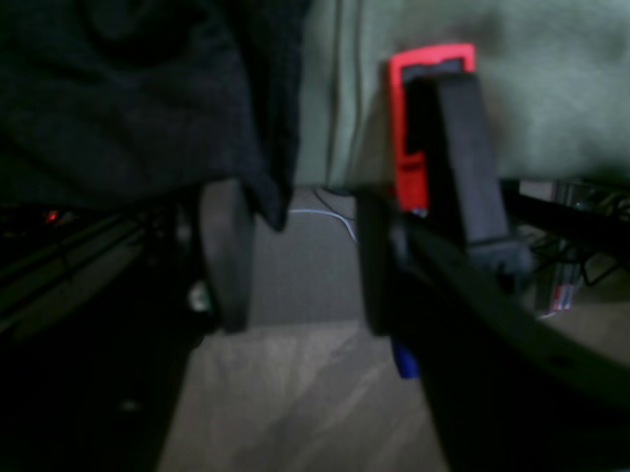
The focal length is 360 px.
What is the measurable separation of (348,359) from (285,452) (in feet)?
1.212

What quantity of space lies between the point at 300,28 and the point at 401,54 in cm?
3.5

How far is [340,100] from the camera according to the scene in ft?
0.417

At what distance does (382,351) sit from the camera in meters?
1.034

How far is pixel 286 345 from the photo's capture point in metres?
1.005

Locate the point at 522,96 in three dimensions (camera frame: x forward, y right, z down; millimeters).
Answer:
(130, 73, -50)

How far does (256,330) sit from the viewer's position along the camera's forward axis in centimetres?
98.6

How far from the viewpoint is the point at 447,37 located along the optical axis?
123 millimetres

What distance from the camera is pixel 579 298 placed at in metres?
1.003

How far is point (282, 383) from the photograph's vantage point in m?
1.035

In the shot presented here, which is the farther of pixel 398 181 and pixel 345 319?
pixel 345 319

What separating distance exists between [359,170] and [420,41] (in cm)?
4.7

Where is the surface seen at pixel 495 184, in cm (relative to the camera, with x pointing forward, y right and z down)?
(10.5, 5.2, -1.5)

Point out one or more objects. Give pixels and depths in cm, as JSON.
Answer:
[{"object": "red clamp", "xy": [410, 182], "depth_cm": 13.4}]

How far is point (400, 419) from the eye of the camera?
1.103 m

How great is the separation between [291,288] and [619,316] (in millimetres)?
927

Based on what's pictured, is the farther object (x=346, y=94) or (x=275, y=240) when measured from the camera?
(x=275, y=240)
